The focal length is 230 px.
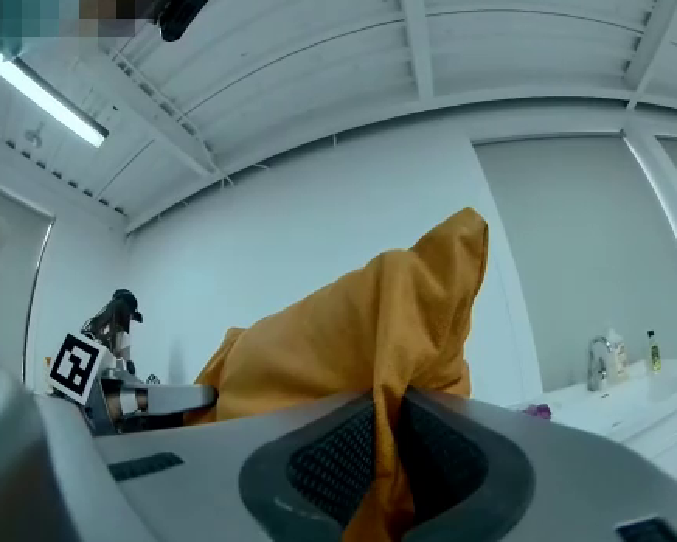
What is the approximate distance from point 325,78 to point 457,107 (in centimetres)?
101.5

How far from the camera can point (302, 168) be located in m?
1.808

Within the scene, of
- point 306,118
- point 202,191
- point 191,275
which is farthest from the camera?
point 202,191

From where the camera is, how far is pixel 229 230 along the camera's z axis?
192.0 cm

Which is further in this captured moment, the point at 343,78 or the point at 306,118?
the point at 306,118

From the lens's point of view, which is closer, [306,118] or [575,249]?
[575,249]

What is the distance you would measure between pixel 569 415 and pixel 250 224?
222.3 centimetres

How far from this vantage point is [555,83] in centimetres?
99.2

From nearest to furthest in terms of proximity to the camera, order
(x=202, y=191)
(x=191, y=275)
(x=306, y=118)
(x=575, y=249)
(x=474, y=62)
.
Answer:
1. (x=575, y=249)
2. (x=474, y=62)
3. (x=306, y=118)
4. (x=191, y=275)
5. (x=202, y=191)

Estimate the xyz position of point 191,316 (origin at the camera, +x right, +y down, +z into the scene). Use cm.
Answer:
(-119.3, 35.2, 181.0)

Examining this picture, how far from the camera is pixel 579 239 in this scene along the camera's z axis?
3.145 ft

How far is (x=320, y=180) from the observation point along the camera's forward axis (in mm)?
1679

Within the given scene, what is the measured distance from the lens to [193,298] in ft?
6.109

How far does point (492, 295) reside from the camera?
991 mm

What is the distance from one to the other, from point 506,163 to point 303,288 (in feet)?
5.421

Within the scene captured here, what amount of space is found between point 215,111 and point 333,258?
4.963ft

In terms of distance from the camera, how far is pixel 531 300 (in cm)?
99.8

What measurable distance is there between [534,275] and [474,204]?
0.552 meters

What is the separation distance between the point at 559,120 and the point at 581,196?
0.671 metres

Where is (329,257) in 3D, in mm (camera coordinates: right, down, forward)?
(-53, -84, 1438)

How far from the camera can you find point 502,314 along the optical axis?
3.104ft

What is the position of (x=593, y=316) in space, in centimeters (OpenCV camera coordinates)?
(139.6, 26.1, 81.3)

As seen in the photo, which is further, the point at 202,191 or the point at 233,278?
the point at 202,191
